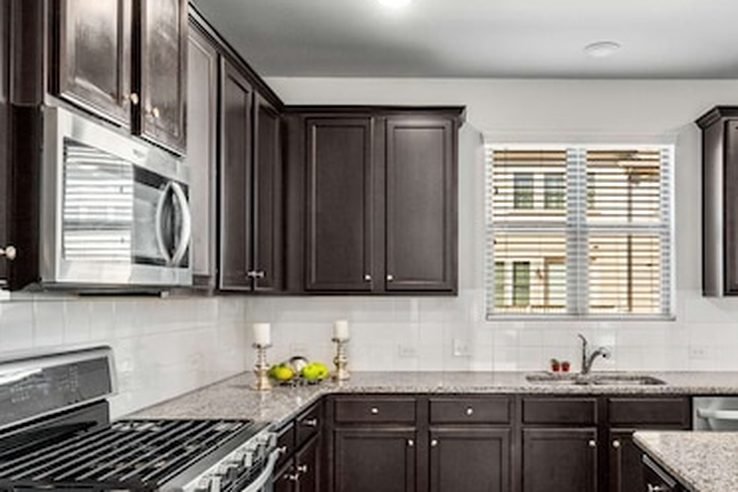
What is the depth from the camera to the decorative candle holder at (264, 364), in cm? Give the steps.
Edge pixels: (260, 344), (263, 391)
True span parallel to the image plane: about 23.7 cm
Span in pixels = sqrt((263 - 260)^2 + (391 - 344)^2) = 47 px
Focal length: about 720 px
Distance from the camera = focal length * true span / span in pixels = 720 * 23.7 / 47 = 363.1 cm
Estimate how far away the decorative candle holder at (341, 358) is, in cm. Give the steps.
Edge pixels: (341, 339), (342, 382)
True span parallel to the image plane: about 24.6 cm
Span in pixels = sqrt((342 - 341)^2 + (382 - 339)^2) = 43 px
Distance from the camera = focal length * true span / span in pixels = 720 * 24.6 / 43 = 411.9 cm
